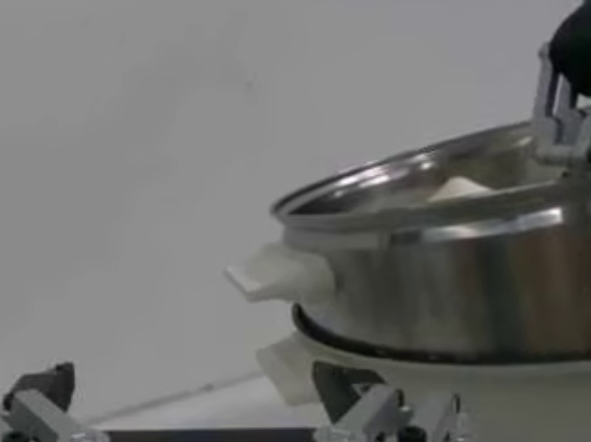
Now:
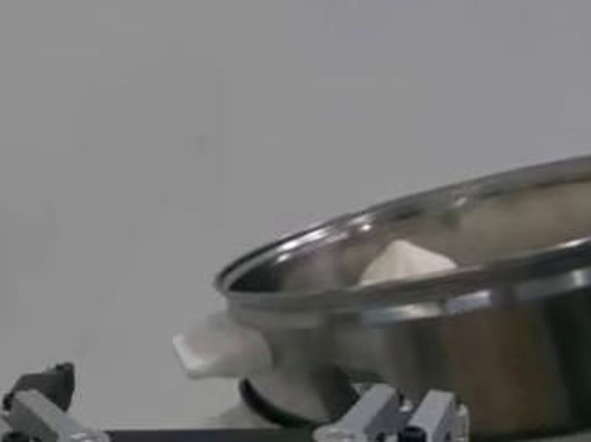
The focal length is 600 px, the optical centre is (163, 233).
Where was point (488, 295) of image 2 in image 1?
[560, 212]
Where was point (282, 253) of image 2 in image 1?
[341, 188]
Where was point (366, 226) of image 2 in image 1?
[426, 164]
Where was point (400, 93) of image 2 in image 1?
[461, 34]
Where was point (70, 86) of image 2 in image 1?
[121, 25]
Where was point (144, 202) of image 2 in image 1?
[193, 144]
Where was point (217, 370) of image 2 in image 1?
[276, 292]
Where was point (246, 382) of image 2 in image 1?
[299, 311]
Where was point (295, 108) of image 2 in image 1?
[350, 49]
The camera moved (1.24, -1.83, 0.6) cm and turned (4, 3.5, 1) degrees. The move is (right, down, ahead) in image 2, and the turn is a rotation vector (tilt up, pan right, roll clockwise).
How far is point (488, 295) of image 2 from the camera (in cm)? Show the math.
Same point in image 1: (560, 212)
Lens distortion: small
Without the rotation = (560, 212) rotated by (-4, -3.5, -1) degrees = (509, 248)
Shift in y = 248 − 295 = -47 px
Pixels from centre = 248 − 233 = 15 px
Depth = (focal length × move down − pixels from centre × move ahead) / shift = (600 × (-1.83) − 15 × 0.6) / (-47) = (-1098 − 9) / (-47) = -1107 / (-47) = 23.6 cm
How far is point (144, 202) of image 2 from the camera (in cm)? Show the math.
Same point in image 1: (193, 144)
Lens distortion: small
Without the rotation = (193, 144) rotated by (-4, -3.5, -1) degrees = (155, 186)
Shift in y = 186 − 202 = -16 px
Pixels from centre = 186 − 233 = -47 px
Depth = (focal length × move down − pixels from centre × move ahead) / shift = (600 × (-1.83) − (-47) × 0.6) / (-16) = (-1098 − (-28.2)) / (-16) = -1069.8 / (-16) = 66.9 cm
